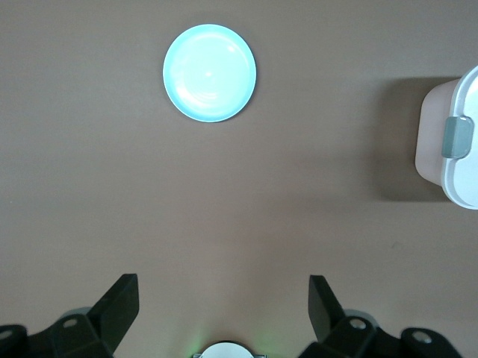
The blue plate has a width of 7.2 inches.
